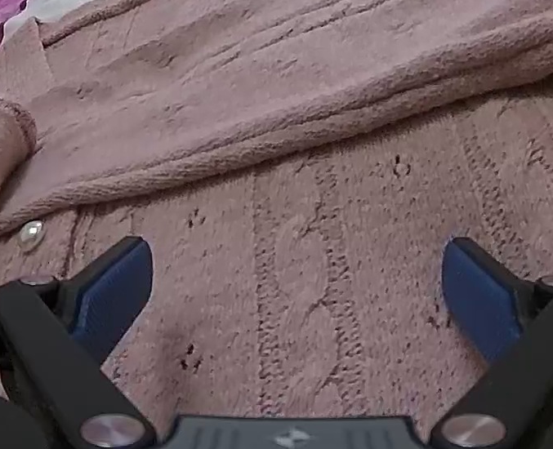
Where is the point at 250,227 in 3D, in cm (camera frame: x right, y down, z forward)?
(-0.8, 0.1, 19.3)

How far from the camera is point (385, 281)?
0.164 m

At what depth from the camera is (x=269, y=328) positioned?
0.554 feet

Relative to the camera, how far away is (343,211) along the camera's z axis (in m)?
0.183

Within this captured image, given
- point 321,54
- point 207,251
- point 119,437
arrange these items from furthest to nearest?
point 321,54 → point 207,251 → point 119,437

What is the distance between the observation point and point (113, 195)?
22.1 centimetres

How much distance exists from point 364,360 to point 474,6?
0.137m

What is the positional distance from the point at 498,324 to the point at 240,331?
8.6cm

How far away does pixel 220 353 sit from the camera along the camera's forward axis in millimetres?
169

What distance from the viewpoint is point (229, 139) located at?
0.683 ft

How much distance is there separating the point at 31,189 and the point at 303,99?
12.1cm

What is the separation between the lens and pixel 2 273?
0.221m

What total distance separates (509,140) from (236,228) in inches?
3.48

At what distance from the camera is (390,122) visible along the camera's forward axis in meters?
0.194

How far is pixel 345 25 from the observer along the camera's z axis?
0.235 m

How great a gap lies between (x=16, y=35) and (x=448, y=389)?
384 mm

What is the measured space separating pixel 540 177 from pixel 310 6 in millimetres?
144

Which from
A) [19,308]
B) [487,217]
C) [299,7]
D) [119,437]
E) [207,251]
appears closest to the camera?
[119,437]

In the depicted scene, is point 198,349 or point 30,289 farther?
point 198,349

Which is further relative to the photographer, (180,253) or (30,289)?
(180,253)

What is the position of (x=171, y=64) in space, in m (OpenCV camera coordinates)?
(-0.051, -0.077, 0.287)

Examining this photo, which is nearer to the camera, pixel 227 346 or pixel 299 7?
pixel 227 346

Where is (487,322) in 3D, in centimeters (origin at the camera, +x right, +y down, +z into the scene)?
(3.8, 1.9, 10.7)
